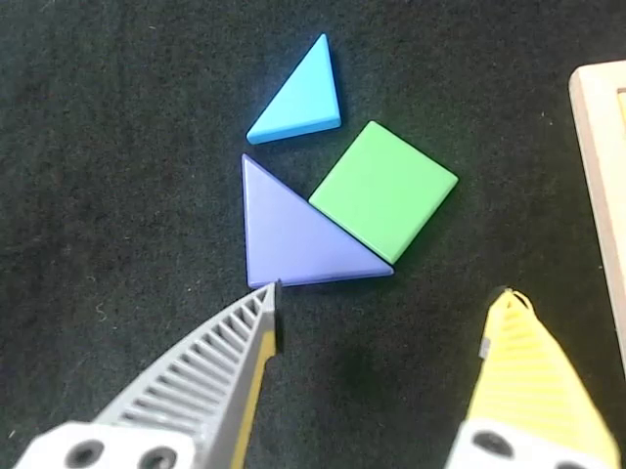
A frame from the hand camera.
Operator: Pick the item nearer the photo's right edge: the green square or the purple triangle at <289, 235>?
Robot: The green square
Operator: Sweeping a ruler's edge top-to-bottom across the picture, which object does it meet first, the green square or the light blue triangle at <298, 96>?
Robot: The light blue triangle
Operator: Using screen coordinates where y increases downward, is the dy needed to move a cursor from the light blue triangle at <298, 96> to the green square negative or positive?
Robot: Positive
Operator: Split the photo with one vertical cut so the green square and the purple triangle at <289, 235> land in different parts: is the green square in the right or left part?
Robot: Right
